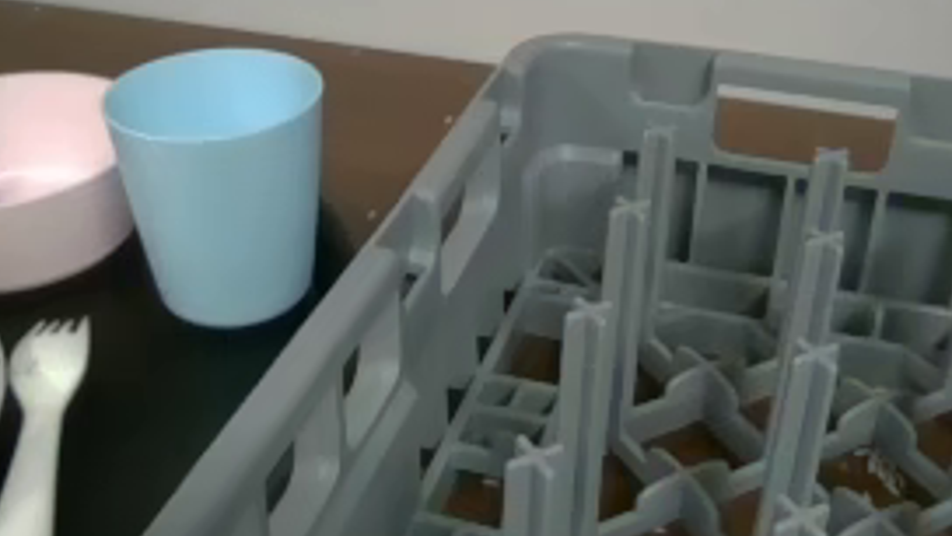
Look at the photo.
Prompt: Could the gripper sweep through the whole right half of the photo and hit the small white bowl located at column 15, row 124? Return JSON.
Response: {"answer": "no"}

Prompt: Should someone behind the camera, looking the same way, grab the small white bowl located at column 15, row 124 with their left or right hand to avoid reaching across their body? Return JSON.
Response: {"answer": "left"}

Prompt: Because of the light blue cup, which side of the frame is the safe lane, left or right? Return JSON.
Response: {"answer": "right"}

